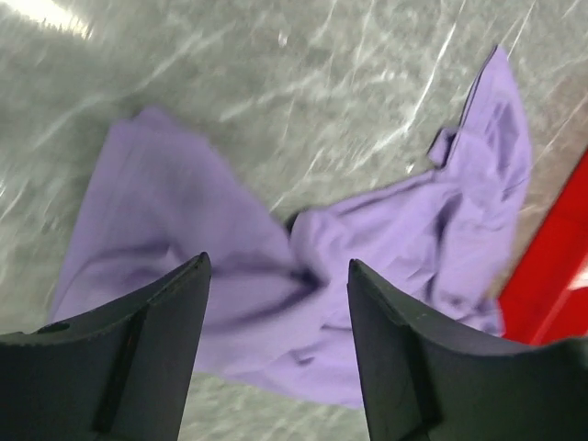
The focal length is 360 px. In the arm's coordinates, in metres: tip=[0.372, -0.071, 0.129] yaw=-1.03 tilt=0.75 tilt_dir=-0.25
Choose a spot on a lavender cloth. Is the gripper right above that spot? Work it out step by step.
Lavender cloth: pixel (163, 201)
Going straight down, the gripper lands at: (196, 200)
Offset right in the image: about -0.020 m
Offset up in the image: about 0.002 m
Image right, in the arm's axes = (cos(yaw), sin(yaw)) = (cos(-1.03), sin(-1.03)) = (0.515, -0.857)
Image up, in the arm's axes = (-sin(yaw), cos(yaw)) = (0.857, 0.515)
Move = offset right * image right + offset up * image up = -0.020 * (0.515, -0.857) + 0.002 * (0.857, 0.515) = (-0.009, 0.018) m
Target = tip + move = (0.372, -0.071) + (-0.009, 0.018) = (0.363, -0.053) m
Distance to move = sqrt((-0.009)^2 + 0.018^2) = 0.02012 m
Lined up (within 0.02 m)? 0.02012 >= 0.02, so no
